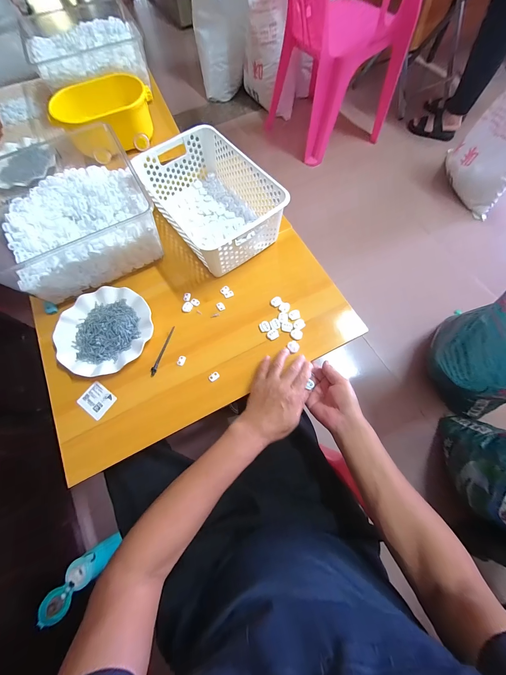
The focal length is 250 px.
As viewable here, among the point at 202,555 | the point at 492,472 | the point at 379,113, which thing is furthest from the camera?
the point at 379,113

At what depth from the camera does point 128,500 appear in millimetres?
496

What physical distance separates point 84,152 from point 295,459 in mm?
912

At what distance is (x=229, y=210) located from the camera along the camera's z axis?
1.955 ft

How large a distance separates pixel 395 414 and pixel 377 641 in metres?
0.89

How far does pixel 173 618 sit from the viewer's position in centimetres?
39.1

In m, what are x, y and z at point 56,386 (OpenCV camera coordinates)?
(-0.368, 0.092, 0.471)

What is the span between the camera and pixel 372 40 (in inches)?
40.41

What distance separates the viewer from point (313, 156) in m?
1.36

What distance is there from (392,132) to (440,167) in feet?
1.15

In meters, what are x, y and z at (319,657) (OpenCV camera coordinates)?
(0.055, 0.265, 0.208)

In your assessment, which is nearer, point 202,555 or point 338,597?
point 338,597

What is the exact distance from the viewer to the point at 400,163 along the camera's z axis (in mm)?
1270

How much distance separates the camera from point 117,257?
0.49 meters

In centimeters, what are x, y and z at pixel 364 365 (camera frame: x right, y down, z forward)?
(46.5, 11.7, 104.7)

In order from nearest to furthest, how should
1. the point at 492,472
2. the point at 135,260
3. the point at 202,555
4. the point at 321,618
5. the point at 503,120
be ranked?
the point at 321,618
the point at 202,555
the point at 135,260
the point at 492,472
the point at 503,120

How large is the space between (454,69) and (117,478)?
2.49 m

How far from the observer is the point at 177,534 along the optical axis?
32.5cm

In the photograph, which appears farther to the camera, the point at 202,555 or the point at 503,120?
the point at 503,120

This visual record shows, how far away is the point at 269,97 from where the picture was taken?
4.742 ft

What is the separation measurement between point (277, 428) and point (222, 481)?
0.359 feet

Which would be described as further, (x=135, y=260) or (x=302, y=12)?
(x=302, y=12)

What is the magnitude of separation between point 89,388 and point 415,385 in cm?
102.5
